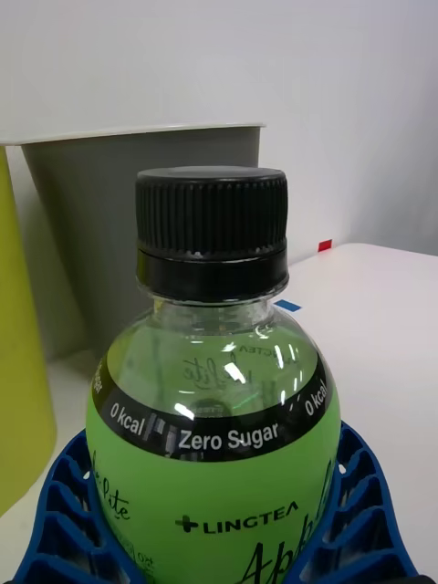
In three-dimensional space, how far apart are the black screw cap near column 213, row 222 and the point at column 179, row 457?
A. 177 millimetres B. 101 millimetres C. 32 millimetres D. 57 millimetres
D. 57 millimetres
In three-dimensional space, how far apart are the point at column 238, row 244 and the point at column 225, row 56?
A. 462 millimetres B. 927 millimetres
A. 462 millimetres
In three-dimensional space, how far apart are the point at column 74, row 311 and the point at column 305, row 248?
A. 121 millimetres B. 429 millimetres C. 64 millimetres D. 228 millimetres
B. 429 millimetres
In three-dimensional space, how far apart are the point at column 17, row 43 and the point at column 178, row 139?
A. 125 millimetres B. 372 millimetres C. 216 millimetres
C. 216 millimetres
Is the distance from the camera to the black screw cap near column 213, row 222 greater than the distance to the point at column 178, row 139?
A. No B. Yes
A. No
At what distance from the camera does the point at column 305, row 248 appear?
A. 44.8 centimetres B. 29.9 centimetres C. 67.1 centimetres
C. 67.1 centimetres
